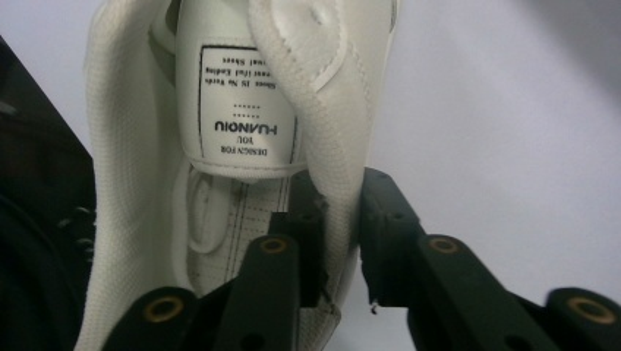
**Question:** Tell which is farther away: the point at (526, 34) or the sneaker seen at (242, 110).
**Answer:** the point at (526, 34)

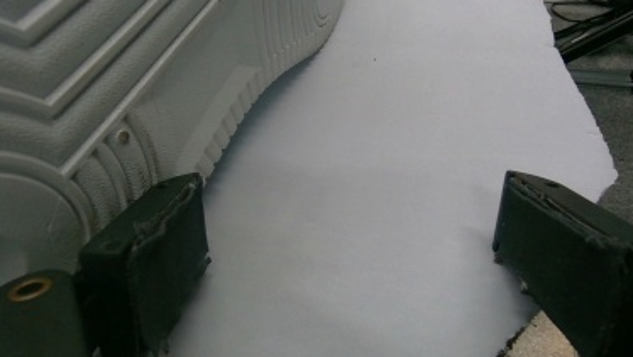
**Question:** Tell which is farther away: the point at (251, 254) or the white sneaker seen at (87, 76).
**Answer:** the point at (251, 254)

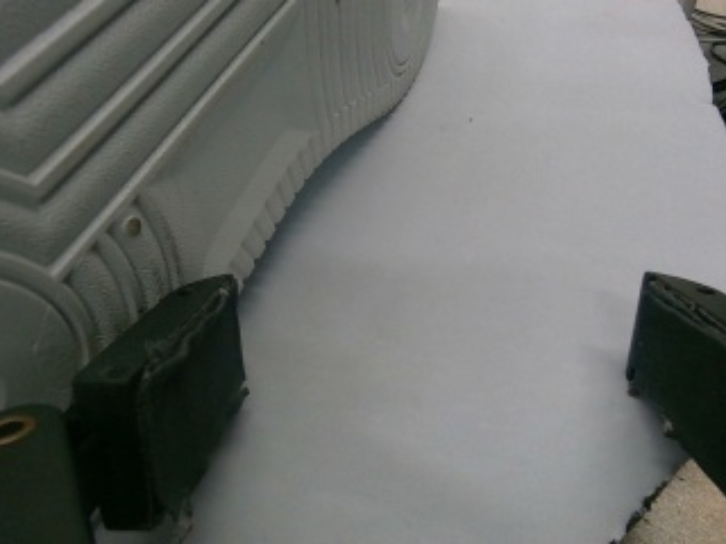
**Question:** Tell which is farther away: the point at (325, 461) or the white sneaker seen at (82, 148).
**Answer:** the point at (325, 461)

